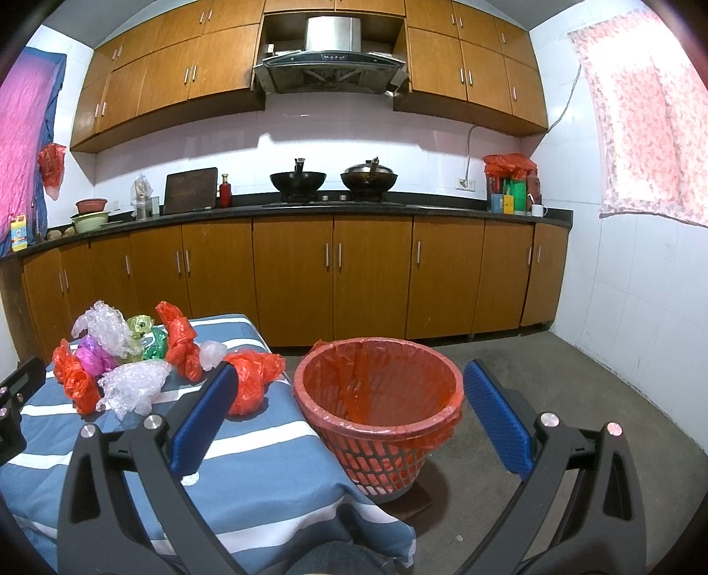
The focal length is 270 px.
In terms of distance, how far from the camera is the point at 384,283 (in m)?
1.319

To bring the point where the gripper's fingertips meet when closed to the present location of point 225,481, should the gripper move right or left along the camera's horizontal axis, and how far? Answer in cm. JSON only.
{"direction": "left", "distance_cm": 13.6}

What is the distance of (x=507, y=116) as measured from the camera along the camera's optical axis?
53.15 inches

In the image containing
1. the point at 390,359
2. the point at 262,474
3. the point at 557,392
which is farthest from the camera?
the point at 557,392

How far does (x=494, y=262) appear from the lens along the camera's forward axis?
1.349m

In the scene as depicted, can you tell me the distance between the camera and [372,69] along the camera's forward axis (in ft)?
3.815

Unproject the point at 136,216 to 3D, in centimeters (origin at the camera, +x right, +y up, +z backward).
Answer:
(-147.2, 49.2, -137.7)

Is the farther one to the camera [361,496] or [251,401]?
[251,401]

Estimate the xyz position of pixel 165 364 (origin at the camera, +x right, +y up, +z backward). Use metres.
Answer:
(-0.283, -0.115, -0.330)

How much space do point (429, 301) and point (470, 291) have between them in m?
0.252

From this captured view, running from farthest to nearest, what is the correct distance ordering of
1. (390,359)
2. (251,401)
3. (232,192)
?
(232,192) → (390,359) → (251,401)

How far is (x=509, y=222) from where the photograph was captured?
4.237 feet

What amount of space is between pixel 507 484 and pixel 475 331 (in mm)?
988

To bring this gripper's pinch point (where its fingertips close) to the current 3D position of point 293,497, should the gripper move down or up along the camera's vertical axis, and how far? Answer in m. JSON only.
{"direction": "down", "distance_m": 0.172}

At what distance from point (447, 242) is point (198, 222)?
1.226 metres

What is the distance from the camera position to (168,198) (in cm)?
148.8

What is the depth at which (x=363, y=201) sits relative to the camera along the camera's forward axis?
1.426 metres

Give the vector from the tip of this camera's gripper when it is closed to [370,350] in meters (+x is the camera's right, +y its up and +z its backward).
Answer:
(0.035, -0.093, -0.423)

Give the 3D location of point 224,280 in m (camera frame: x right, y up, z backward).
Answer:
(-0.623, 0.038, -1.219)

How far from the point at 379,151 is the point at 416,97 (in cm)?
46.2

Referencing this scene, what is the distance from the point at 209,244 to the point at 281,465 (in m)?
1.170

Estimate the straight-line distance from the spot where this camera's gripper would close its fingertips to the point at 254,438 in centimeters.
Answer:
24.1

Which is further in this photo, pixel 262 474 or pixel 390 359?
pixel 390 359

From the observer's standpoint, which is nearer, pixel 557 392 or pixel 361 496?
pixel 361 496

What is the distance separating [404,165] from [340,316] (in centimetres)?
111.0

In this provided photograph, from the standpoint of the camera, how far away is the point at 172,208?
150.0 centimetres

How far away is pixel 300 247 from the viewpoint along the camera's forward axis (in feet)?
4.014
